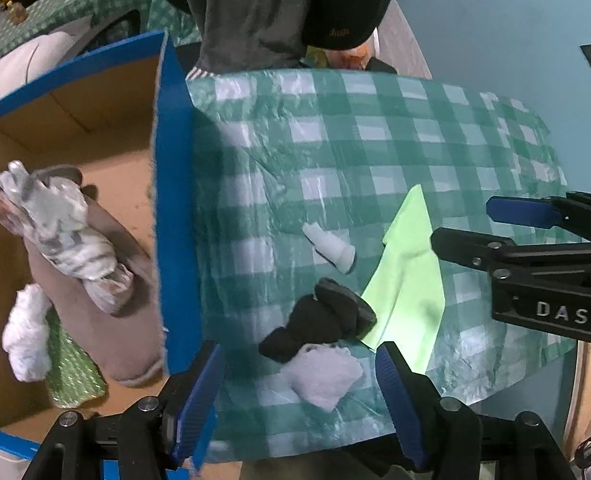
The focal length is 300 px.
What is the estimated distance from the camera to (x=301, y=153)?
27.2 centimetres

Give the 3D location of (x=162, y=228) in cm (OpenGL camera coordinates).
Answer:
(-7.1, 0.7, -14.7)

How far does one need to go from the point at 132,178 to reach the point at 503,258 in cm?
29.3

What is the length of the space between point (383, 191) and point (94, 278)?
0.852 feet

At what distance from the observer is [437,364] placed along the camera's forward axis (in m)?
0.248

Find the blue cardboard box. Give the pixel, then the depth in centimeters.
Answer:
[172,214], 17.5 centimeters

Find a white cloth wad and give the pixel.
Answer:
(324,374)

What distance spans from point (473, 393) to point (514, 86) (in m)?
0.547

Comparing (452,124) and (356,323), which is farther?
(452,124)

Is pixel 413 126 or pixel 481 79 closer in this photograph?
pixel 413 126

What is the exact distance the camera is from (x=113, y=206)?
0.243 meters

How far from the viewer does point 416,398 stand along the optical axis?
7.4cm

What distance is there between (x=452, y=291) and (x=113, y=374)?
1.081 ft

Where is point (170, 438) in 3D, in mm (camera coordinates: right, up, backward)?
(-35, -53, -61)

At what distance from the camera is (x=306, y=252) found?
25.5cm

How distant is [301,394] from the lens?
19.3 cm

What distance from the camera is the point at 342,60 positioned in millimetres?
758

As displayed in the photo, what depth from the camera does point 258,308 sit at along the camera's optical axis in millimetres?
242

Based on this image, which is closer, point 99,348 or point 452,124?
point 99,348
